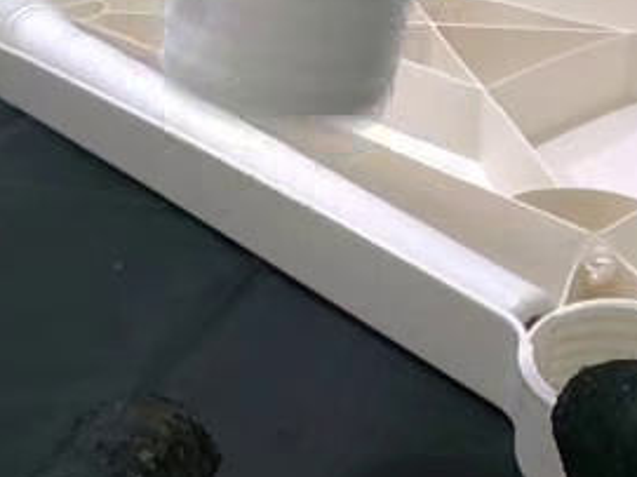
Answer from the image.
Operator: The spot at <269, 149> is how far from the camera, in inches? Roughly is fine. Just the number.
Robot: 15
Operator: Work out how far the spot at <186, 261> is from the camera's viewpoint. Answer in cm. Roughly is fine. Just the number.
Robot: 37
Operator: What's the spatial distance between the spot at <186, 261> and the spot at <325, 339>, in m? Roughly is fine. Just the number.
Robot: 0.08
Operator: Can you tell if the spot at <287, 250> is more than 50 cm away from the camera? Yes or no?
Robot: no
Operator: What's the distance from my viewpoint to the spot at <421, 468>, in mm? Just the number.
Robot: 252
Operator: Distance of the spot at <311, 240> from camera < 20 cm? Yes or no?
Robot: no
